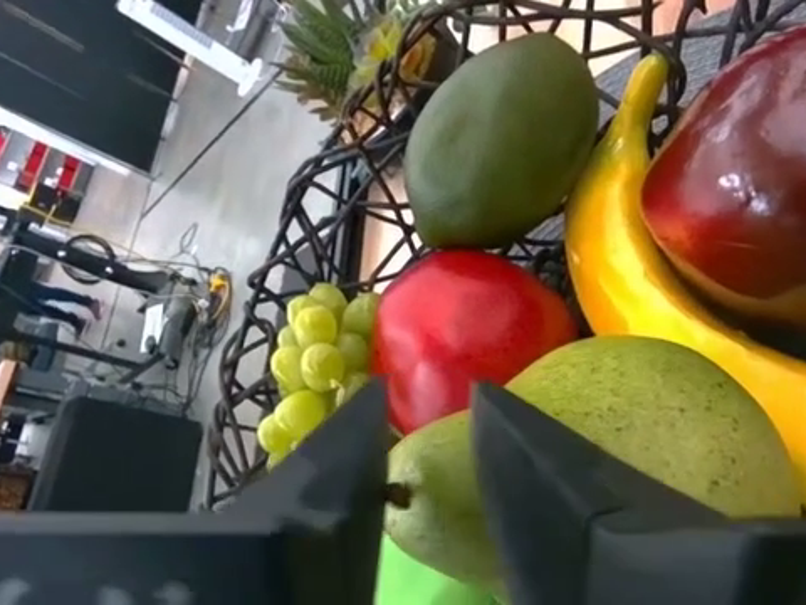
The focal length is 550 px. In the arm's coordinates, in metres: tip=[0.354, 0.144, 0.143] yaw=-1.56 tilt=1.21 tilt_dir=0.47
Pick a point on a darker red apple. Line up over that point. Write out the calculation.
Darker red apple: pixel (778, 187)
Where the gripper would land: (447, 408)
Error right in the picture: about 0.065 m
Error up in the picture: about 0.044 m
Picture right, in the arm's axes = (cos(yaw), sin(yaw)) = (cos(-1.56), sin(-1.56)) = (0.011, -1.000)
Picture up, in the arm's axes = (-sin(yaw), cos(yaw)) = (1.000, 0.011)
Move = error right * picture right + error up * picture up = 0.065 * (0.011, -1.000) + 0.044 * (1.000, 0.011) = (0.045, -0.065) m
Target = tip + move = (0.354, 0.144) + (0.045, -0.065) = (0.399, 0.079) m
Length of the move = sqrt(0.045^2 + (-0.065)^2) = 0.079 m
Already lined up (within 0.02 m)? 0.079 >= 0.02, so no
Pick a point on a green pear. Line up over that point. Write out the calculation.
Green pear: pixel (633, 389)
Where the gripper would land: (447, 408)
Error right in the picture: about 0.025 m
Error up in the picture: about 0.006 m
Picture right, in the arm's axes = (cos(yaw), sin(yaw)) = (cos(-1.56), sin(-1.56)) = (0.011, -1.000)
Picture up, in the arm's axes = (-sin(yaw), cos(yaw)) = (1.000, 0.011)
Move = error right * picture right + error up * picture up = 0.025 * (0.011, -1.000) + 0.006 * (1.000, 0.011) = (0.006, -0.025) m
Target = tip + move = (0.354, 0.144) + (0.006, -0.025) = (0.360, 0.119) m
Length of the move = sqrt(0.006^2 + (-0.025)^2) = 0.026 m
Already lined up (within 0.02 m)? 0.026 >= 0.02, so no
